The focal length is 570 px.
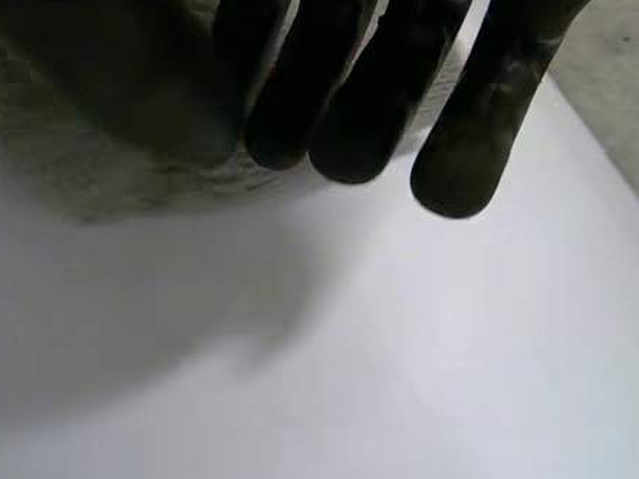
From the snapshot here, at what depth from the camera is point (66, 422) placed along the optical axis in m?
0.103

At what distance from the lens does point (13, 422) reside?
97 mm

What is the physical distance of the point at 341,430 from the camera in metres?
0.148

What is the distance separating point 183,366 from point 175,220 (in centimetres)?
3.8

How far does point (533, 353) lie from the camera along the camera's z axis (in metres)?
0.246

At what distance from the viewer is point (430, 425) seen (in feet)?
0.575

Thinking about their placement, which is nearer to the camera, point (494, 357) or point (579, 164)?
point (494, 357)

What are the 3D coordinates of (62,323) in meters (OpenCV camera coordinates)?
(-0.052, 0.017, 0.111)

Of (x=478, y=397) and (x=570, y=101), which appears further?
(x=570, y=101)

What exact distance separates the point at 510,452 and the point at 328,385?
83 millimetres

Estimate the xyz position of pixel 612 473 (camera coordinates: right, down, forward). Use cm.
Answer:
(12.0, 9.6, 24.4)

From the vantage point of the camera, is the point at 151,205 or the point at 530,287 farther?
the point at 530,287

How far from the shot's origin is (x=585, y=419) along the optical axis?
0.249 m

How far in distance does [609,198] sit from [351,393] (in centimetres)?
44.4

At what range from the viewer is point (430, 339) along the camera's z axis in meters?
0.198

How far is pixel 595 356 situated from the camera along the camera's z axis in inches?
11.63

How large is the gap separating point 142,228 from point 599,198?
0.451 m
